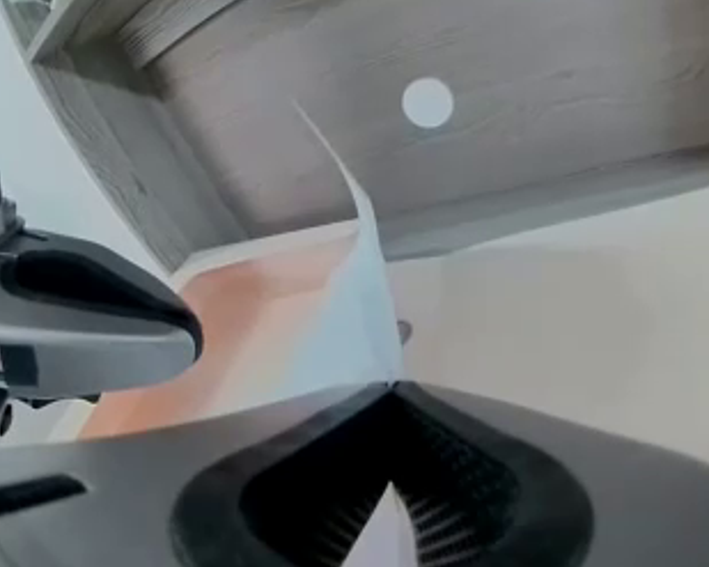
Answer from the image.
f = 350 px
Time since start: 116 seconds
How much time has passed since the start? 116 seconds have passed since the start.
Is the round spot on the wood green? No, it's white.
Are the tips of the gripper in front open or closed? Closed together.
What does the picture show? A gripper pinches a thin, pale sheet with an orange area beside it, near a grey wood-grain structure with a round white spot.
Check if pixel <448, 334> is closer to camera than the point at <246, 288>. Yes
